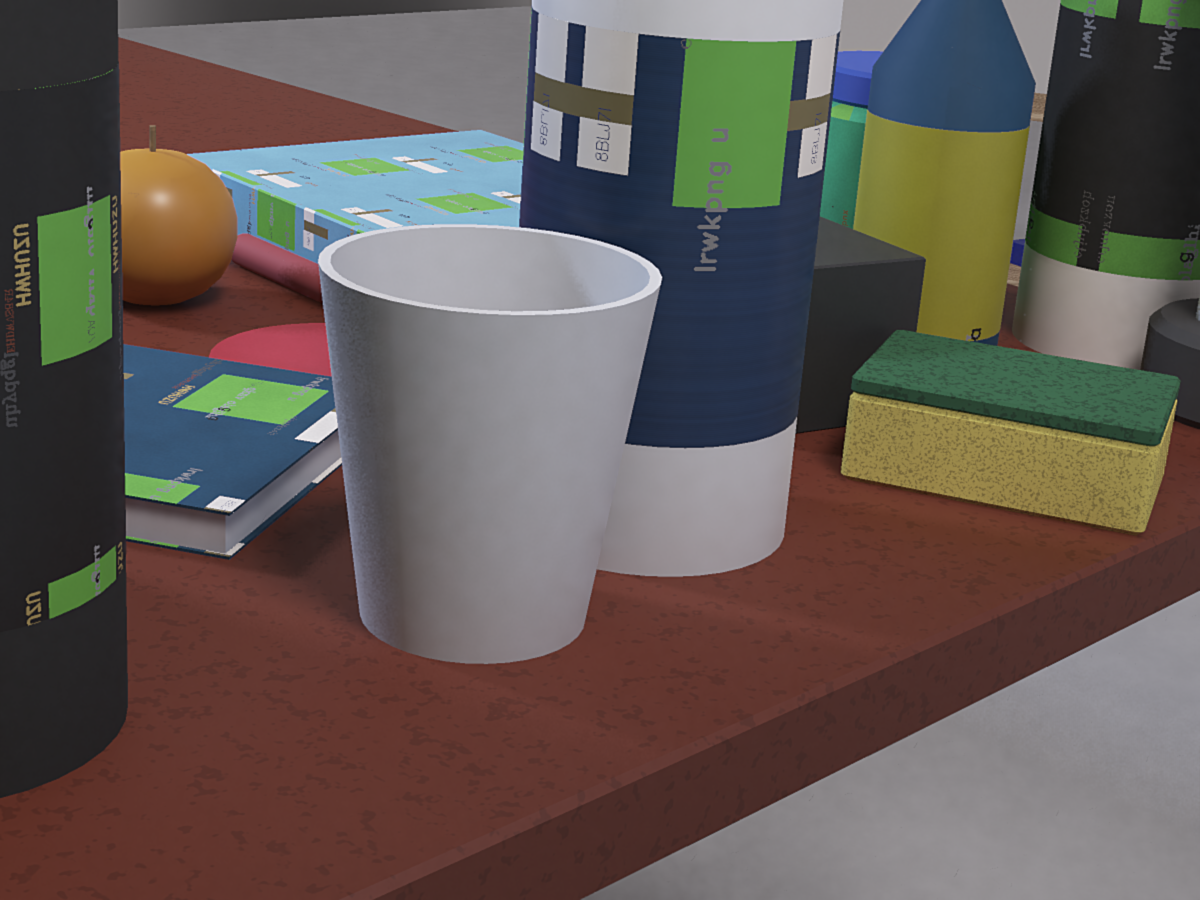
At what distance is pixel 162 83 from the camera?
1253 mm

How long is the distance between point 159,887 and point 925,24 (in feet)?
1.56

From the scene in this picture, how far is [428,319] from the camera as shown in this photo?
46.0 centimetres

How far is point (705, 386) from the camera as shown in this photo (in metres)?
0.55

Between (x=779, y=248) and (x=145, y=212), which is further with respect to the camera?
(x=145, y=212)

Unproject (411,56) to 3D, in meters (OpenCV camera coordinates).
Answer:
(-0.542, -1.132, 5.577)

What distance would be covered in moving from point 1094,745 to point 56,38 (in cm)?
166.8

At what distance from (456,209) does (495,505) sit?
389 millimetres

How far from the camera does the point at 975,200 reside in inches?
29.29

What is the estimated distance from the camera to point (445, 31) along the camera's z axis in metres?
6.09

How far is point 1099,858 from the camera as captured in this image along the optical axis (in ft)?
5.58

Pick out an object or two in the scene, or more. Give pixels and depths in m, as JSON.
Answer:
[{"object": "sponge", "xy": [1011, 430], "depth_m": 0.625}]

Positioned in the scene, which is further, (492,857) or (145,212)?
(145,212)

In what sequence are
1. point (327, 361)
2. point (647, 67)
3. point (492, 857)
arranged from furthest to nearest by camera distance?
point (327, 361)
point (647, 67)
point (492, 857)

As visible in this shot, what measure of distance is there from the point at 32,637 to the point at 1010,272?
2384mm

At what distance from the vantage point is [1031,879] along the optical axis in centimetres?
166.0

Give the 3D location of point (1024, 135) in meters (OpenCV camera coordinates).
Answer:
(0.164, -0.122, 0.750)

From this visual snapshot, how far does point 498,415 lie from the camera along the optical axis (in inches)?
18.52
